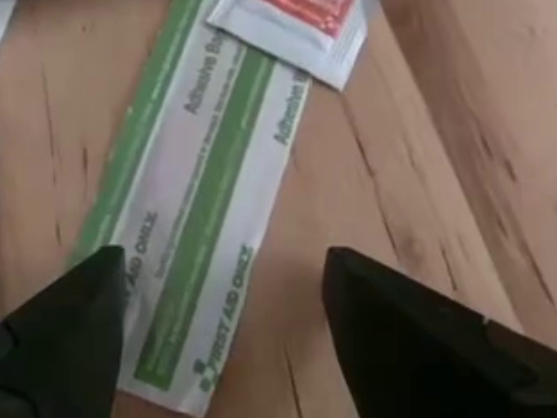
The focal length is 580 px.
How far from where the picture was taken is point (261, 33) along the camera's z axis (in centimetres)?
12.5

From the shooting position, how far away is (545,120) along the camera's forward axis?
0.438ft

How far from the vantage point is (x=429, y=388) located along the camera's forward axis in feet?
0.250

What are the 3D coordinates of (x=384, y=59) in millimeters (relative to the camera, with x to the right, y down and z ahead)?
(23, -33, 132)

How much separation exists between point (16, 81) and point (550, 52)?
11.8cm

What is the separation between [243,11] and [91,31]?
0.034 meters

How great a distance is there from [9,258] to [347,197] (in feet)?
0.227

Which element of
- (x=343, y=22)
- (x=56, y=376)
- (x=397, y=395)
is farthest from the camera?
(x=343, y=22)

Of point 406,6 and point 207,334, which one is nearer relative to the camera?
point 207,334

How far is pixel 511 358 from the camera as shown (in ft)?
0.232

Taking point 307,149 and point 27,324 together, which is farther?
point 307,149

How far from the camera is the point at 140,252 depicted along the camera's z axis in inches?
4.38

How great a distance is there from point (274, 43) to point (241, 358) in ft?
0.215

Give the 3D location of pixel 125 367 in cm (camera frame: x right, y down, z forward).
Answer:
(-2.9, 2.9, 10.6)

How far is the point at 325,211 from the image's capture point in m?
0.121

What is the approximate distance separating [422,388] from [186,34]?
0.084m

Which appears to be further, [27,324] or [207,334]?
[207,334]

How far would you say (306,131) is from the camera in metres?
0.124

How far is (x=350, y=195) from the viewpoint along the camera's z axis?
12.3cm

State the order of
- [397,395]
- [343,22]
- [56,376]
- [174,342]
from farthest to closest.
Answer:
[343,22] → [174,342] → [397,395] → [56,376]

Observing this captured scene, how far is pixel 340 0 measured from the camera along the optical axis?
0.433 feet

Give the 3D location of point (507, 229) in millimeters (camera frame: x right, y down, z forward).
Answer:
(45, 4, 126)
